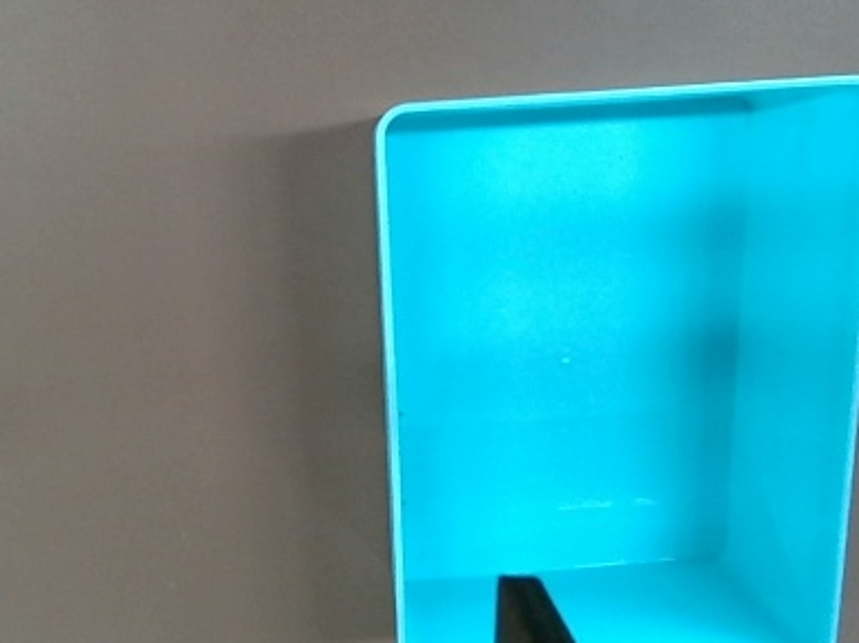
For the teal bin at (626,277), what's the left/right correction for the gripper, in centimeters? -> Right: 20.6 cm
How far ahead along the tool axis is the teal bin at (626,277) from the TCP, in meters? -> Roughly 0.358 m
